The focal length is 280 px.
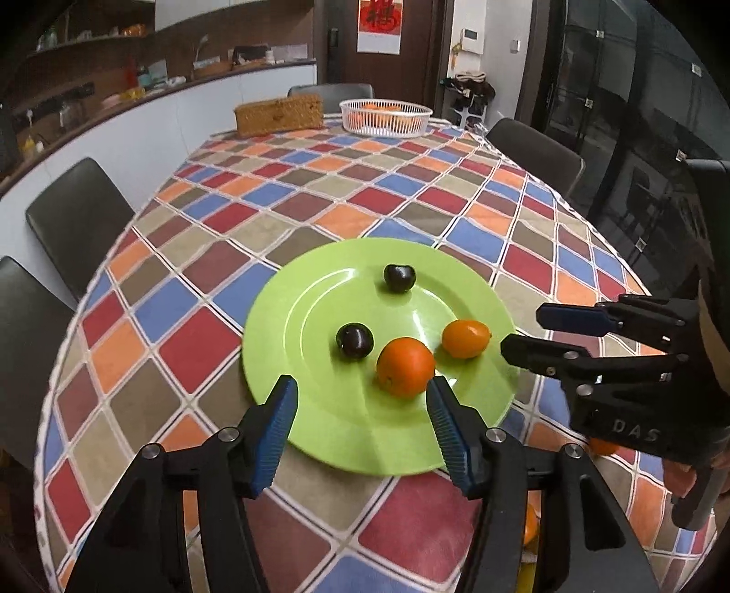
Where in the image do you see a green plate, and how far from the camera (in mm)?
(329, 433), 163 mm

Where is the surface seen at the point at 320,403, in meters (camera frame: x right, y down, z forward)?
(-0.028, 0.063, 0.181)

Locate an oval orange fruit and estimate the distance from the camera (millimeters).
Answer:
[465, 337], 198 millimeters

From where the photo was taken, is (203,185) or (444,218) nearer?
(444,218)

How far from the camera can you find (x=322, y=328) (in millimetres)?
226

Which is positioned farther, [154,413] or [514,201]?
[514,201]

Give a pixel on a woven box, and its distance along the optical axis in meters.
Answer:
(279, 115), 0.620 meters

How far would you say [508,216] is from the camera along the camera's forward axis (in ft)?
1.252

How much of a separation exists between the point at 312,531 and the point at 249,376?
0.113 meters

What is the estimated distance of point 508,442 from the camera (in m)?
0.070

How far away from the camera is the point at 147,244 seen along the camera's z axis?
1.034 ft

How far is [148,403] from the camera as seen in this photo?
0.576 feet

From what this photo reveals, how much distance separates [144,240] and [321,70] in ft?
6.097

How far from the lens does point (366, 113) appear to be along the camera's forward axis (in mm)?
618

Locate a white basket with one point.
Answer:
(386,117)

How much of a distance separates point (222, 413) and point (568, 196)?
716 millimetres

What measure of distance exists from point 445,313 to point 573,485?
19.9cm

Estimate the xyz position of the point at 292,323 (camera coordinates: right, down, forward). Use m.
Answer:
(-0.056, 0.010, 0.223)

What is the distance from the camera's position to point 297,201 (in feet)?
1.226

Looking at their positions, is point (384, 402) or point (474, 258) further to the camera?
point (474, 258)

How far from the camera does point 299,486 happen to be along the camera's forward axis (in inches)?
5.97
